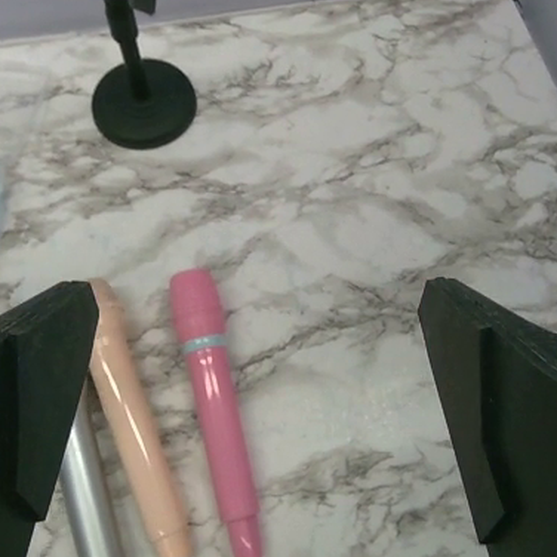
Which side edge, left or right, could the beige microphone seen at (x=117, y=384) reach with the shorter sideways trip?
left
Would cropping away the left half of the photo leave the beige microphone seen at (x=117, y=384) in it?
no
